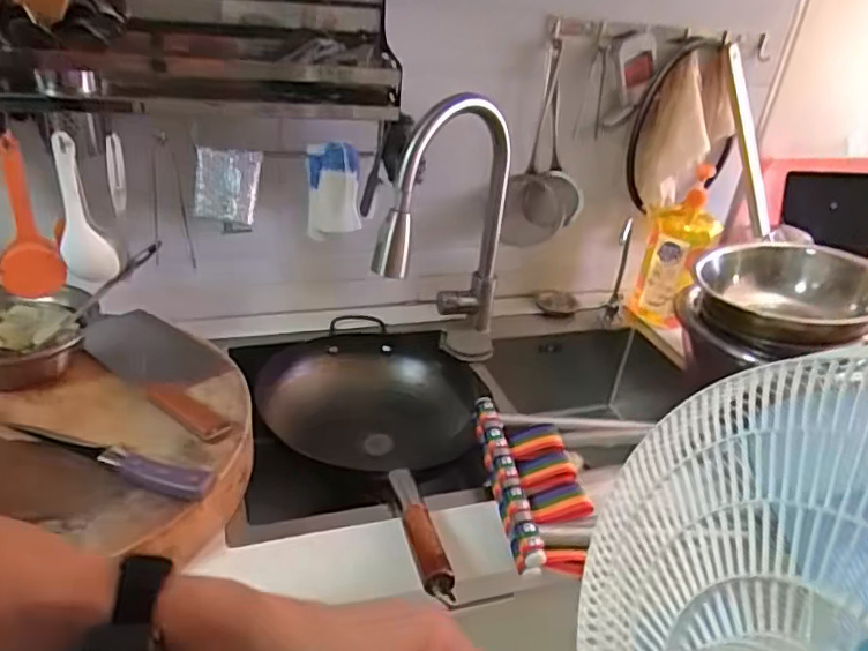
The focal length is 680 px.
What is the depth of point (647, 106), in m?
1.150
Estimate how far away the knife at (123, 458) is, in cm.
70.9
